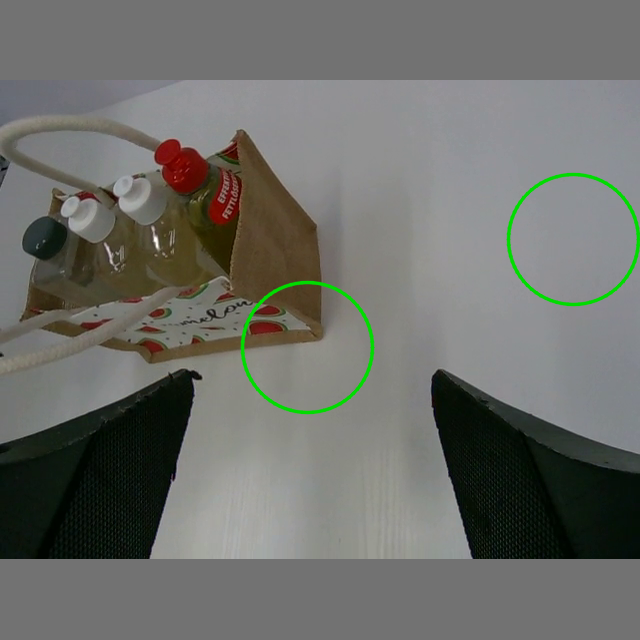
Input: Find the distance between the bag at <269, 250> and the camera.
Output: roughly 323 millimetres
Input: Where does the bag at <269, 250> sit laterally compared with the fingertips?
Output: left by 37 millimetres
